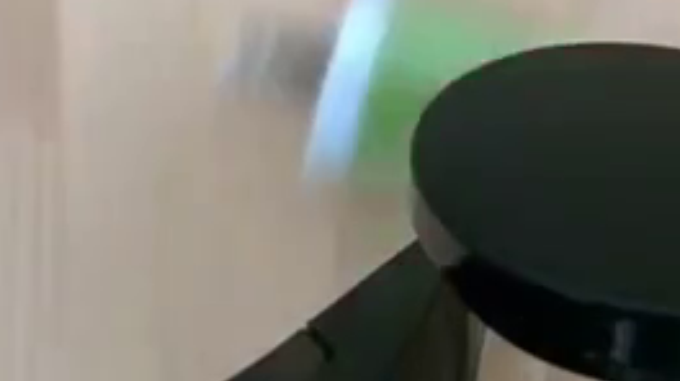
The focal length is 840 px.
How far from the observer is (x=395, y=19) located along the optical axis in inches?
5.54

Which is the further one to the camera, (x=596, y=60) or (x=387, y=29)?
(x=387, y=29)

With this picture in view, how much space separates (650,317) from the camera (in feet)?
0.21

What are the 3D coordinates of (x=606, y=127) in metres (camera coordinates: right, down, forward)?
(0.027, -0.006, 0.082)

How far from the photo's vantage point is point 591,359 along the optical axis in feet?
0.22

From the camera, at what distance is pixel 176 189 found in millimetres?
144

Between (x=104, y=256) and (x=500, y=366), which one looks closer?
(x=500, y=366)

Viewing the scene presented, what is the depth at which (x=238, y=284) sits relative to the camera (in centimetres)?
14.5

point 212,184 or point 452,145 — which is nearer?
point 452,145

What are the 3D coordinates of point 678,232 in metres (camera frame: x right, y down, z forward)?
(0.030, 0.004, 0.069)

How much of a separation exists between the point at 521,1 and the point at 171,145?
63mm

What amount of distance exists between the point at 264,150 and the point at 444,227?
7.3cm

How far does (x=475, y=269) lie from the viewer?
2.80 inches

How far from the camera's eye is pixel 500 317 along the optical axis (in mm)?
72

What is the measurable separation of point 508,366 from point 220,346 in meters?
0.08

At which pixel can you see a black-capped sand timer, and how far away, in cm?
(658,227), 7.0 cm

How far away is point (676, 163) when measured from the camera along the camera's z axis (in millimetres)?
76
